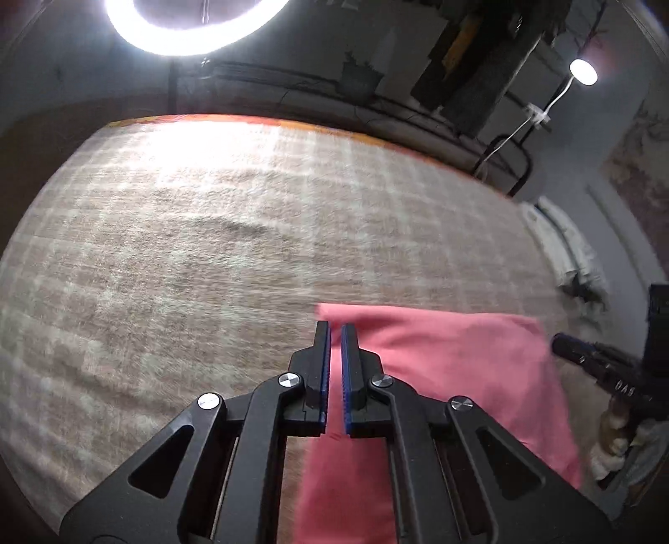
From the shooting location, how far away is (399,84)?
41.30 inches

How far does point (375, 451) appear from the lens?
11.7cm

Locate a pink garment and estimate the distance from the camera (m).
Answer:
(460, 360), 0.156 m

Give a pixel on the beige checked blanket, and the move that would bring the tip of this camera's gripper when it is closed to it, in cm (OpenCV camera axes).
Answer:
(209, 251), offset (-9.0, -4.6, 3.8)

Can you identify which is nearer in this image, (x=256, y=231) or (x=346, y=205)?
(x=256, y=231)

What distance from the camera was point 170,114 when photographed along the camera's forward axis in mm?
624

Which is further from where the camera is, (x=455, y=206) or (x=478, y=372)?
(x=455, y=206)

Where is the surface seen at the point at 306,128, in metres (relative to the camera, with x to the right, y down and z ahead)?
(-0.040, -0.189, 0.313)

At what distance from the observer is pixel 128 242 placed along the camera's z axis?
150 millimetres

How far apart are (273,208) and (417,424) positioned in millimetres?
192

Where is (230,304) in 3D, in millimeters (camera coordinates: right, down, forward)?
(-67, 24, 153)

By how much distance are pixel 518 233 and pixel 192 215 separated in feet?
1.494

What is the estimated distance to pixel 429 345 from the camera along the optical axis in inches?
6.28

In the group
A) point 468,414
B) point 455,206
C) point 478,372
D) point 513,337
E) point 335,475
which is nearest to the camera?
point 468,414

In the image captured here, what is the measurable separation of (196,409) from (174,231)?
0.152 m

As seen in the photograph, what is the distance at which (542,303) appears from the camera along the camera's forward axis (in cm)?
26.8

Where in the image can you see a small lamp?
[583, 72]

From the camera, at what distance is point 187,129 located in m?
0.249

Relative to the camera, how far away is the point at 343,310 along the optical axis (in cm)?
16.8

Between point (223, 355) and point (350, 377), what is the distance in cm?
8.8
